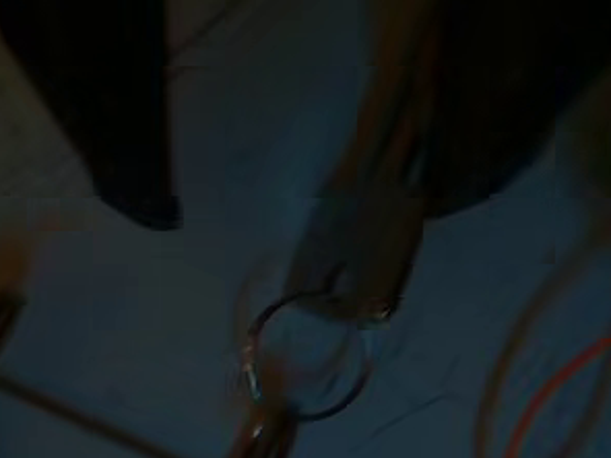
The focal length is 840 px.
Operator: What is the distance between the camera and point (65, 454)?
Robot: about 0.118 m
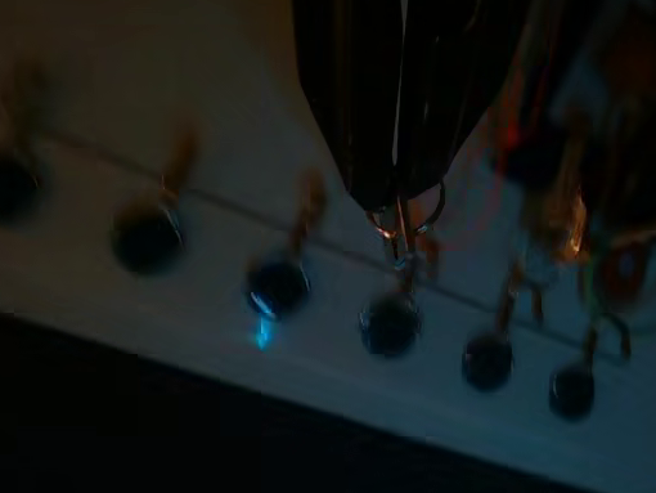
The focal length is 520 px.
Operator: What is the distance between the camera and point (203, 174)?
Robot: about 0.150 m
